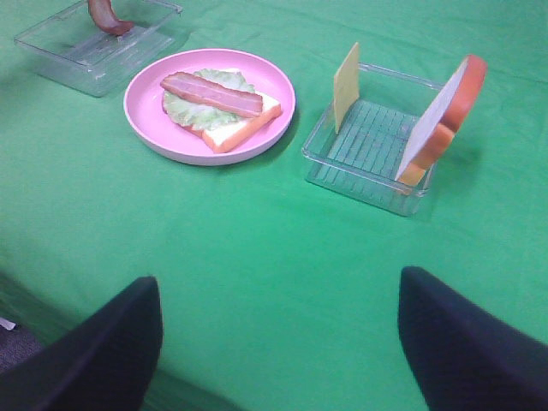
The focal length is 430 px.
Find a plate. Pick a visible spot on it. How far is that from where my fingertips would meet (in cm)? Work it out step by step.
Where the fingertips would meet: pixel (275, 301), depth ≈ 12.0 cm
Plate: pixel (164, 136), depth ≈ 50.5 cm
Ahead = object depth − fingertip depth = 50.5 − 12.0 = 38.5 cm
Right of the fingertips ≈ -12.9 cm
Down from the fingertips ≈ -9.4 cm
Total distance = √(ahead² + right² + down²) = √(38.5² + (-12.9)² + (-9.4)²) = 41.7 cm
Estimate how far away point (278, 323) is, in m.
0.368
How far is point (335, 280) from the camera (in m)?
0.397
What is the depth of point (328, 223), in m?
0.440
